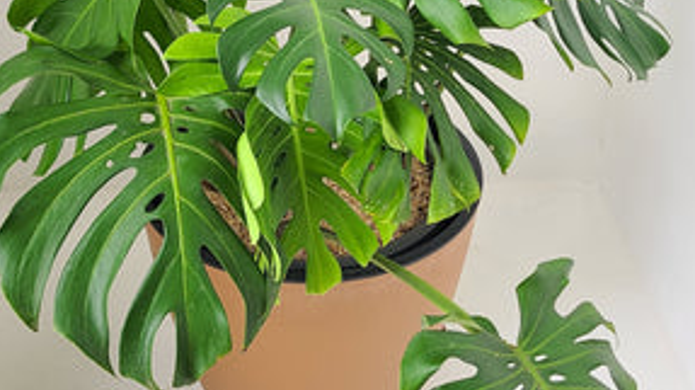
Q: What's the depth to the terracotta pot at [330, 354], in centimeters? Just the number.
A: 182
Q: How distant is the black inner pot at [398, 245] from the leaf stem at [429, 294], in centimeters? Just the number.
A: 9
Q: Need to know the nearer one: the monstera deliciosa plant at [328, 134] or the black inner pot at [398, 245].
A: monstera deliciosa plant
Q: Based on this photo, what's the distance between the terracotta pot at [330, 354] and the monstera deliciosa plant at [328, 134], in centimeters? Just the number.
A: 37
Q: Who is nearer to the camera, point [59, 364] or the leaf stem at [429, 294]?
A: leaf stem at [429, 294]
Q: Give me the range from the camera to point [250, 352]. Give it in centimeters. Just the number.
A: 183
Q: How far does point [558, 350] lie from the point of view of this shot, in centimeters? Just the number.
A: 162
